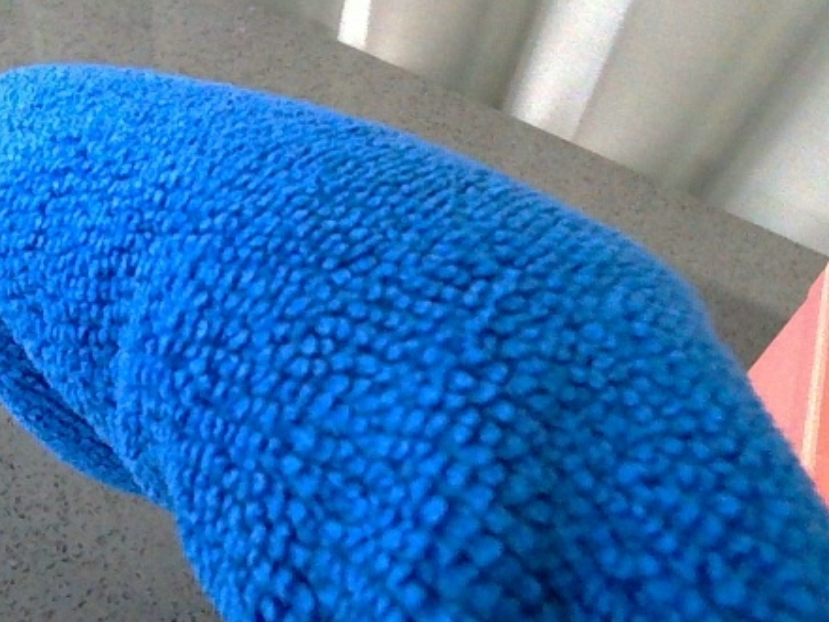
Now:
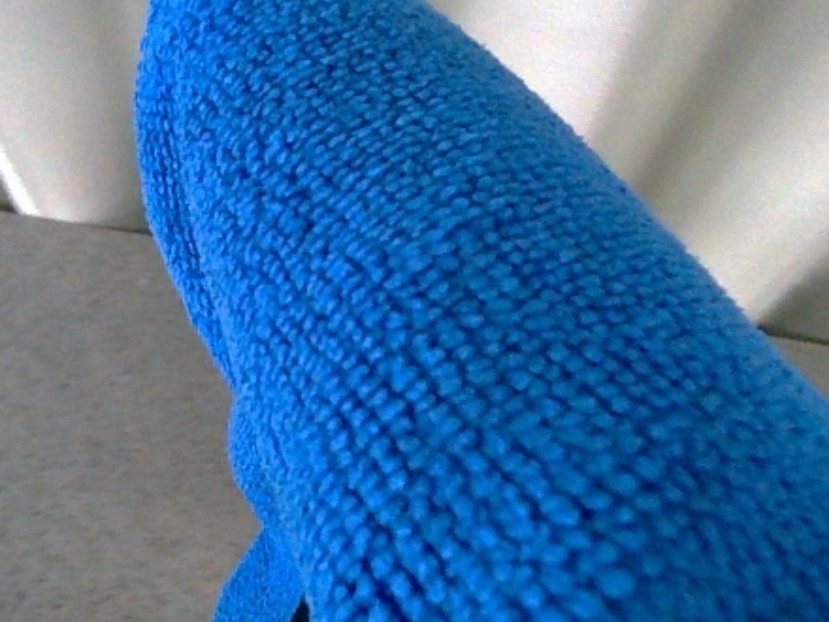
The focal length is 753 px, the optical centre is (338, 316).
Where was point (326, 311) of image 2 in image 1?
moved
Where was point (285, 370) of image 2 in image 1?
moved
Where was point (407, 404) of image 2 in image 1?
moved
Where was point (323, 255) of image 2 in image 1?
moved
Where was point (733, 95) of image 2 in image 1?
out of view
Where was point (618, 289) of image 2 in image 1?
moved
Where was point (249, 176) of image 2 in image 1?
moved
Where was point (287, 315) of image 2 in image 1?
moved
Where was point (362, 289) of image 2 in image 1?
moved
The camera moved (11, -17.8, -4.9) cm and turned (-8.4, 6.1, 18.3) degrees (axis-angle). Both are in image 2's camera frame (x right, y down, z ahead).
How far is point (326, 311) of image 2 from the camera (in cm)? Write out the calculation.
In image 1: it moved, so can't triangulate
Estimated depth ≈ 7.1 cm
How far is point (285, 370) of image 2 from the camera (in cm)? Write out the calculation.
In image 1: it moved, so can't triangulate
Estimated depth ≈ 7.2 cm
